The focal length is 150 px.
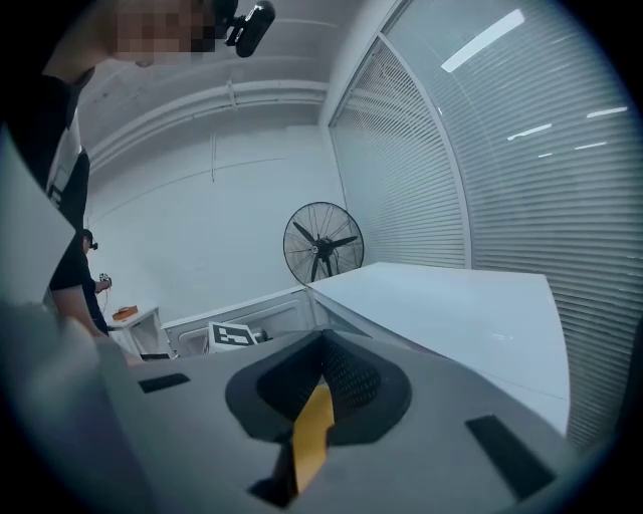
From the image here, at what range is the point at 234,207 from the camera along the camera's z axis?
1.40 meters

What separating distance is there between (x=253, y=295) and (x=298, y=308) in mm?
1340

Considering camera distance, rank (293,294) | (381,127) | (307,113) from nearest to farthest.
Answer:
(293,294) → (381,127) → (307,113)

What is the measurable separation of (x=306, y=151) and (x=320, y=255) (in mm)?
1258

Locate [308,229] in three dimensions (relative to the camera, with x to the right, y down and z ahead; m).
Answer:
(-0.119, -0.224, 1.286)

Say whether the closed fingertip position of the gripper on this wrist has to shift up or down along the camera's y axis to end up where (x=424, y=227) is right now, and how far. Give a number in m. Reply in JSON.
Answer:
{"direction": "up", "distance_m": 0.199}

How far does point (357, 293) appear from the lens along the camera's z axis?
275mm

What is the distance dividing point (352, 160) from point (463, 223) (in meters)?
1.02

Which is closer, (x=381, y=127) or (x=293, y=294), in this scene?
(x=293, y=294)

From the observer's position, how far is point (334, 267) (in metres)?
1.34

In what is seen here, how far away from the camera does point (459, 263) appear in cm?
53.8

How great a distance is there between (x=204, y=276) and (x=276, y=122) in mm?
1956

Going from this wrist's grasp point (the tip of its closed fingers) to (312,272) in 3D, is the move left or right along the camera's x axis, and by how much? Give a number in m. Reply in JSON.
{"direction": "left", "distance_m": 0.078}

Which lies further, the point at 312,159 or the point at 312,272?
the point at 312,159

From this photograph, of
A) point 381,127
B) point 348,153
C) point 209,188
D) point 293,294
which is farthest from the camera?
point 209,188

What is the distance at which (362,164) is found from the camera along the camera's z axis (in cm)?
106.0

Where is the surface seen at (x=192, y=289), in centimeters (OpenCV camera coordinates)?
(-139.9, 36.7, 132.0)

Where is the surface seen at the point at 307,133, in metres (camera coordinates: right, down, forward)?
(-0.181, -1.488, 1.550)

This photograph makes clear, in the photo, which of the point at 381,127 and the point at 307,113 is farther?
the point at 307,113

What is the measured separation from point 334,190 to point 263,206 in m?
0.76

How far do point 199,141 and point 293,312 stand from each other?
7.251 feet

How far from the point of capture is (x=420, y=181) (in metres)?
0.65

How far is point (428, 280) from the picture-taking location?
262mm

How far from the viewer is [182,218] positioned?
1262 millimetres

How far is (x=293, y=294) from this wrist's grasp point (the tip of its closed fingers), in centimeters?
25.8

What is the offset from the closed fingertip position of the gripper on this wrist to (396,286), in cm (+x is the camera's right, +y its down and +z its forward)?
(14.7, 0.6, 16.3)

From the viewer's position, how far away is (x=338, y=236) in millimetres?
1221
